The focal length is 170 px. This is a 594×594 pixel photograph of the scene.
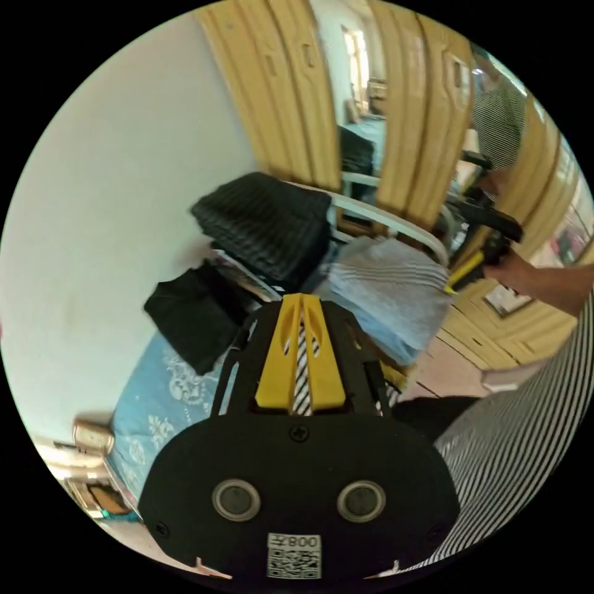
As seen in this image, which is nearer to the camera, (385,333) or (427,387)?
(385,333)

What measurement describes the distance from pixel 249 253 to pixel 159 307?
19.00 inches

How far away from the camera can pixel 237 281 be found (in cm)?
73.6

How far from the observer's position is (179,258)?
0.69 m

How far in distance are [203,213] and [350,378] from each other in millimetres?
592

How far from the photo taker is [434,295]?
411 mm

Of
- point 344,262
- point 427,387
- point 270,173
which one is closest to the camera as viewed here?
point 344,262

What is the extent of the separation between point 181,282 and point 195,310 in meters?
0.16

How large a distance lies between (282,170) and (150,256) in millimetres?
715

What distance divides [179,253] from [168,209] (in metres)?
0.22

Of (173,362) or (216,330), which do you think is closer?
(216,330)

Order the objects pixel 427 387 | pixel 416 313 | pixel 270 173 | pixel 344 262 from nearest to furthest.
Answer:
pixel 416 313 < pixel 344 262 < pixel 270 173 < pixel 427 387

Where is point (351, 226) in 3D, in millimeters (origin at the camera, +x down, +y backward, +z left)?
(-362, -757, -252)

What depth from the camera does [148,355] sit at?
0.80m

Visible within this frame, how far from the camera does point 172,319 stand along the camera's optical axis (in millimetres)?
590

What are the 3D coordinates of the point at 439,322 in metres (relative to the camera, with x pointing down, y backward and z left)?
(0.055, -0.394, -0.399)

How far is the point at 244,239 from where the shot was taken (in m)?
0.47

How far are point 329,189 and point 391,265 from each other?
0.42 metres

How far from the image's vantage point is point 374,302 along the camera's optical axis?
503 millimetres

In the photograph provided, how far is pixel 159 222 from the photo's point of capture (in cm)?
52.8

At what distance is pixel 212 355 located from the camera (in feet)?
1.86

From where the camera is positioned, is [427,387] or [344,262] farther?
[427,387]

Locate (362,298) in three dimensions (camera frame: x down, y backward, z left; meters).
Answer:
(-0.013, -0.524, -0.202)
